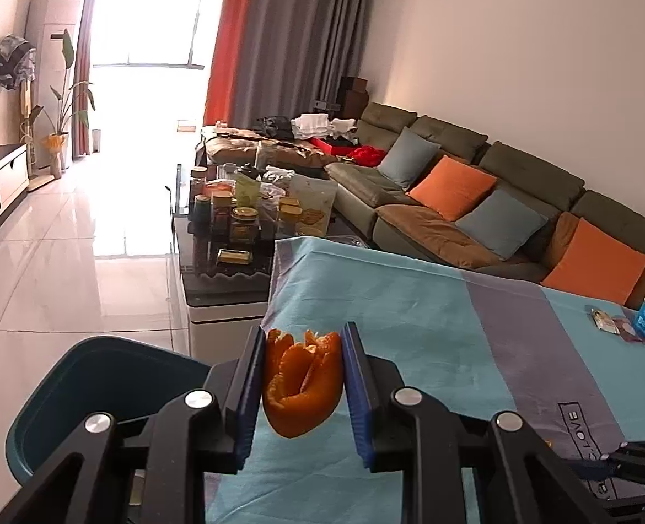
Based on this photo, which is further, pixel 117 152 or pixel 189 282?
pixel 117 152

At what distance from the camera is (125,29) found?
267.0 cm

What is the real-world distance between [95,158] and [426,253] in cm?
325.2

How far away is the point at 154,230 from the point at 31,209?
1.070 meters

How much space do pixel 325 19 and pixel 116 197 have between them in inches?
112.26

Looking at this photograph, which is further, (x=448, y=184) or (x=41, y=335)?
(x=448, y=184)

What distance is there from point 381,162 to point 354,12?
2140 millimetres

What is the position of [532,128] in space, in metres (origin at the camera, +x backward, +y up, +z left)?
(-1.762, 0.839, -1.376)

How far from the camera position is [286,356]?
11.5 centimetres

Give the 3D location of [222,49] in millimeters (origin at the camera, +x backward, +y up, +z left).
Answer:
(-2829, 2145, 987)

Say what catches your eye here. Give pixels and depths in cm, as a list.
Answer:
- bin [89, 388]: 25.6 cm
- peel [302, 390]: 10.8 cm

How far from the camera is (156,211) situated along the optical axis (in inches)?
81.95

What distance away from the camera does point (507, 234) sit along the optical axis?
1.537 m

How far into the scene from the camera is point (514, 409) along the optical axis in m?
0.268

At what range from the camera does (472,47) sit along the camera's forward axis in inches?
81.70

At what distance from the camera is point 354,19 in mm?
3115

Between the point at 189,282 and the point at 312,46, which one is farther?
the point at 312,46

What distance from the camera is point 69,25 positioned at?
1762 millimetres
